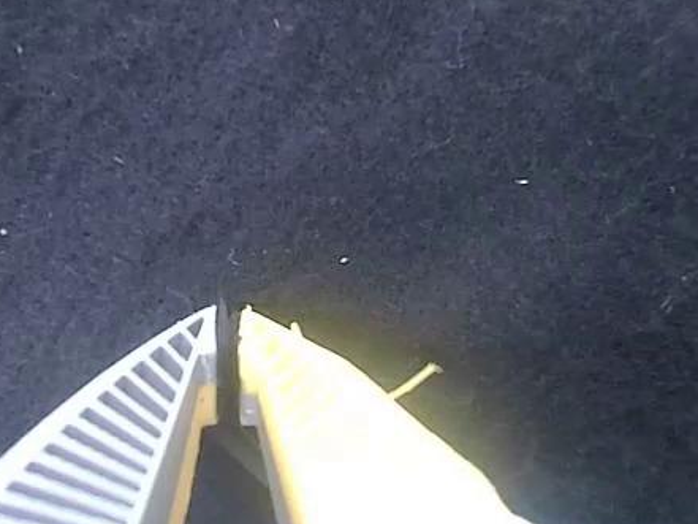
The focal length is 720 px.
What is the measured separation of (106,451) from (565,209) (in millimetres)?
80

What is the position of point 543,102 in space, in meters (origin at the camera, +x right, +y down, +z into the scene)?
(0.032, -0.026, 0.120)

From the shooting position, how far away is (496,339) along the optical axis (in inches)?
4.76

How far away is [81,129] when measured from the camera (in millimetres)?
114

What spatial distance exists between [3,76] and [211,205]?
1.56 inches

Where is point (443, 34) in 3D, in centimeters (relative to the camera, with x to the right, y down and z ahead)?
(1.6, -3.7, 11.8)

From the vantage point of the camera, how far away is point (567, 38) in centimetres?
12.0

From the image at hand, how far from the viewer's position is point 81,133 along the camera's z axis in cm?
11.4

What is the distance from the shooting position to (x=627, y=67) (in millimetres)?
121

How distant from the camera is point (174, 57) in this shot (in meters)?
0.115

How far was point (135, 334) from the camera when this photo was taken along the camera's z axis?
4.57 inches

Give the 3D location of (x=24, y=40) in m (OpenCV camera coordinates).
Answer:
(-0.053, -0.036, 0.113)

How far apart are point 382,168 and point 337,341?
2.9 cm

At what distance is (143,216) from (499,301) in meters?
0.060

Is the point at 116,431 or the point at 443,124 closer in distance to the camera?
the point at 116,431

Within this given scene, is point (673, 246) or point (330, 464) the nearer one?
point (330, 464)

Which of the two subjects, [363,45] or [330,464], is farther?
[363,45]

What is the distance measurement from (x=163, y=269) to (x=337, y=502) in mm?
52

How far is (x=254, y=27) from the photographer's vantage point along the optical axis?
0.115 meters

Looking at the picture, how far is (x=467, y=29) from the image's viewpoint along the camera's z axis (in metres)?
0.118

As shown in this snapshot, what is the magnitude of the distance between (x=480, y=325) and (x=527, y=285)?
0.033 ft
